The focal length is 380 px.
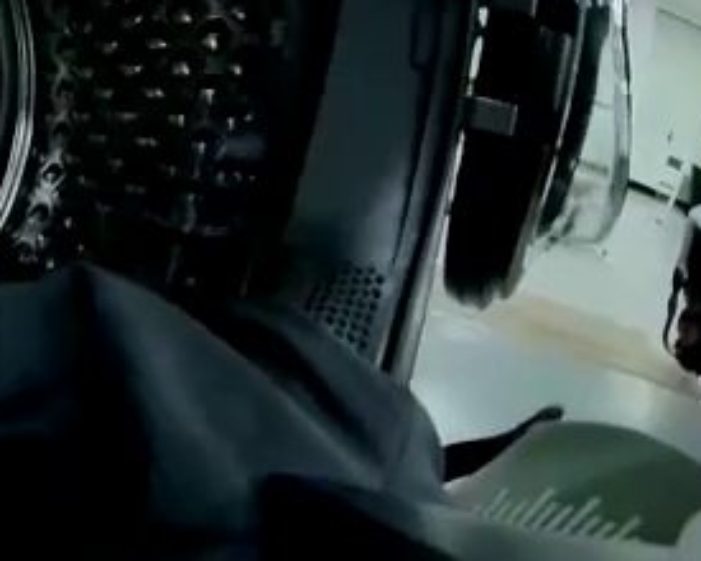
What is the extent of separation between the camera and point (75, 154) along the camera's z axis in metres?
0.332

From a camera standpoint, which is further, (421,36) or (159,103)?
(159,103)

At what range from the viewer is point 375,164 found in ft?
0.734

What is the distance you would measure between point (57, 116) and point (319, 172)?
1.108 feet

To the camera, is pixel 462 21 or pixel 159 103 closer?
pixel 462 21

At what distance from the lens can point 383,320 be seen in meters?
0.216

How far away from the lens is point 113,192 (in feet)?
1.073

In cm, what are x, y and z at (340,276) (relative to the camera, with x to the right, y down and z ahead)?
(-0.5, -0.2, 21.9)

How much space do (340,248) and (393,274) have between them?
32 mm

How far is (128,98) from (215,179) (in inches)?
5.26

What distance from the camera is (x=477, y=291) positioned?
0.361 meters

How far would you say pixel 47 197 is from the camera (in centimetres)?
33.4

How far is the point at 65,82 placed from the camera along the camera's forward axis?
12.47 inches

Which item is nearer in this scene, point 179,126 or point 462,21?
point 462,21

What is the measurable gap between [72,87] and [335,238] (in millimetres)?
350

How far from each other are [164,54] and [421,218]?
27.7 cm

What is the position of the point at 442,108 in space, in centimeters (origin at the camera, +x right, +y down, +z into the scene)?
(5.4, -9.2, 21.7)

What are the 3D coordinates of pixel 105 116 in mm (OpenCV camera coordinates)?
(-234, -179, 322)

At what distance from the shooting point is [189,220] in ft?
1.044

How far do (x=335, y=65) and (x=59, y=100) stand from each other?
33.2 cm

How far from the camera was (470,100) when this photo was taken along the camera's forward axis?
0.227 meters
